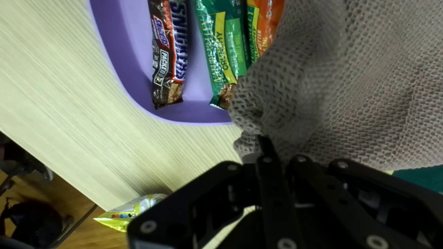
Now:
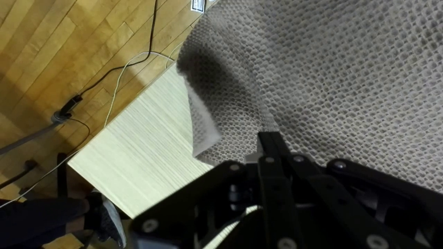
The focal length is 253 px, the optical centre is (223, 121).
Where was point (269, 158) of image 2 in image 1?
on the gripper
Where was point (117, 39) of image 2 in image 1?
out of view
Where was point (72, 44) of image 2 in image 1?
out of view
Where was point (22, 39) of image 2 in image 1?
out of view
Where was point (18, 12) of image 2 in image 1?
out of view
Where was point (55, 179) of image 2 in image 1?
out of view
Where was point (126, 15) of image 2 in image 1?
out of view
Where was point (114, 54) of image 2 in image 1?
out of view
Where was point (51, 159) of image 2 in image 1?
out of view
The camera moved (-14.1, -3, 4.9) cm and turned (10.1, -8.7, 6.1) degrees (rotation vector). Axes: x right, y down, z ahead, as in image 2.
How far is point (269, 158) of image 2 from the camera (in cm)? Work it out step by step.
Same point in image 1: it moves with the camera, so can't triangulate
Depth ≈ 12.3 cm
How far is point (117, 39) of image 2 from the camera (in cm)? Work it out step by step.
Same point in image 1: out of view, so can't triangulate
Depth ≈ 102.8 cm
